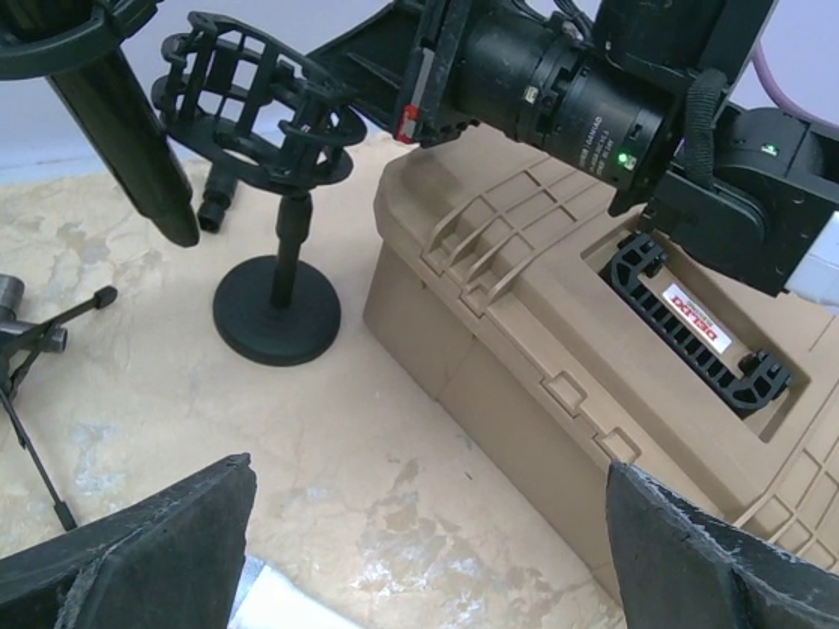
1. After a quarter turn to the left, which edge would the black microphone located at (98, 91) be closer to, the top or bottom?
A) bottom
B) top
A
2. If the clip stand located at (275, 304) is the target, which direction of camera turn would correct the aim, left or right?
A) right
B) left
B
